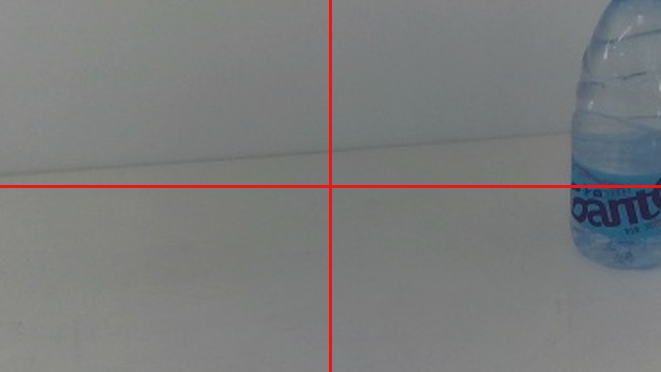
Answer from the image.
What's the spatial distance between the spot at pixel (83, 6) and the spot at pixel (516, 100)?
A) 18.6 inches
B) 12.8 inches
B
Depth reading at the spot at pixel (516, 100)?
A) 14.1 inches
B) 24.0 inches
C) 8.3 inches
B
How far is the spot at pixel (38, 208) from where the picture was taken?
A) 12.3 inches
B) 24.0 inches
B
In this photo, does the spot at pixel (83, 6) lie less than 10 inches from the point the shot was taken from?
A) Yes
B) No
B
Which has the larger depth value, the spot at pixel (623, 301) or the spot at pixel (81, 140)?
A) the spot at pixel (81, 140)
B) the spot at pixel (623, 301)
A
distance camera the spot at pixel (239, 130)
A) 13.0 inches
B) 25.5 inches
B
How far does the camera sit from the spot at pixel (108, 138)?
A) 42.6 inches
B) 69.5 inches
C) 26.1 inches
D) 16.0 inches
C
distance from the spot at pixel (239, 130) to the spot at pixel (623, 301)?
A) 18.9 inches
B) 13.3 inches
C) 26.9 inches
B
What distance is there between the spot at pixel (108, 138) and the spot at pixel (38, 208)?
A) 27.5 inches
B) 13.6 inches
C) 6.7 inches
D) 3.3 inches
D
